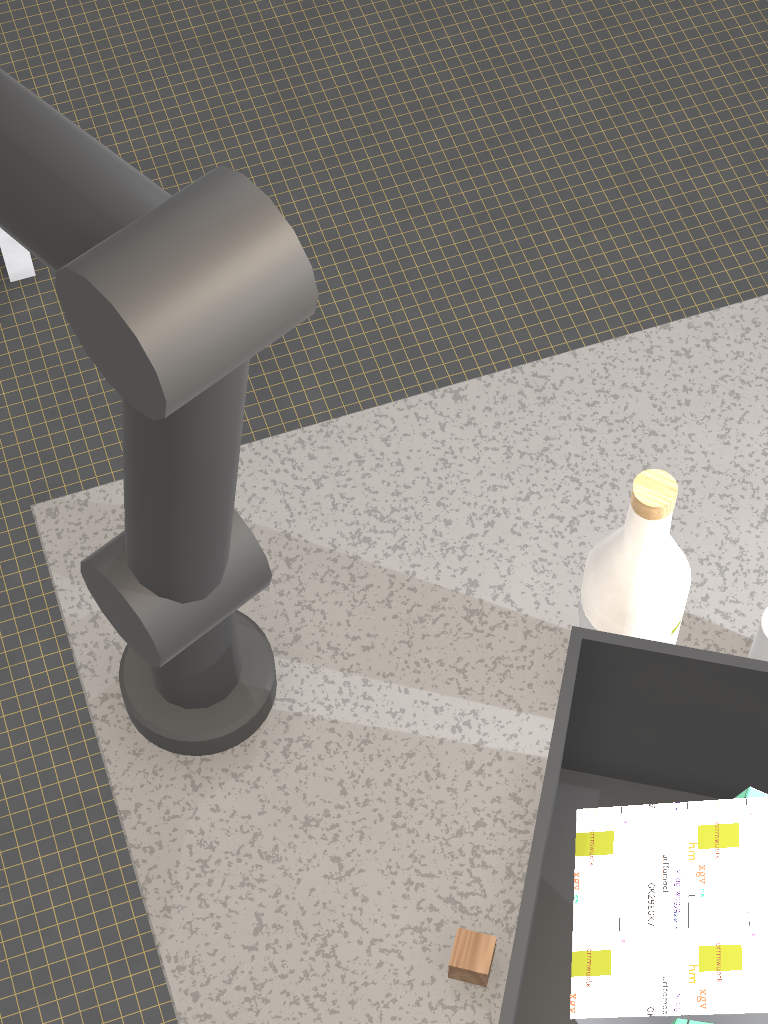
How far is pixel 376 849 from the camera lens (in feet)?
4.773

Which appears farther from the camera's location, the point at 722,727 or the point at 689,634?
the point at 689,634

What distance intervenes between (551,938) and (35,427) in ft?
4.927

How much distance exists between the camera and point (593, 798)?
1471 mm

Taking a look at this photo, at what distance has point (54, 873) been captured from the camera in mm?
2361

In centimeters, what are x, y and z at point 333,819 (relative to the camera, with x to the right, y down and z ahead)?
(-3.9, 23.7, 146.8)

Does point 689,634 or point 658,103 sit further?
point 658,103

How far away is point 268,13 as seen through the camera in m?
3.134

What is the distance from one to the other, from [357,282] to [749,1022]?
1.783 metres

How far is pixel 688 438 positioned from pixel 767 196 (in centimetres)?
137.5

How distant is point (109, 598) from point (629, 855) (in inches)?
15.86

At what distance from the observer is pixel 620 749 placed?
4.704 ft

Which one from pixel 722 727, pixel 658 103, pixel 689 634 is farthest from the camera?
pixel 658 103

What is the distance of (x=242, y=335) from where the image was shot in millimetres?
977

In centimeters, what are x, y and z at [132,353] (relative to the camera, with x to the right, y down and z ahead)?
(-12.7, -8.0, 96.2)

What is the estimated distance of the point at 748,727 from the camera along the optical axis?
4.458ft

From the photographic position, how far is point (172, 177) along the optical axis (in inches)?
116.19

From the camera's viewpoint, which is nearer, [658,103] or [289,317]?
[289,317]

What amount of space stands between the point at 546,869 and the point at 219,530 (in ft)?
1.316

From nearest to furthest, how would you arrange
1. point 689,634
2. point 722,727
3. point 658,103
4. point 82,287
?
point 82,287 → point 722,727 → point 689,634 → point 658,103

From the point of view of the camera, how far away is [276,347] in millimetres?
2779

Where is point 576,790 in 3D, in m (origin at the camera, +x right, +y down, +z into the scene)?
(0.149, 0.215, 1.475)

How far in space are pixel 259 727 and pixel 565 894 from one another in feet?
0.893
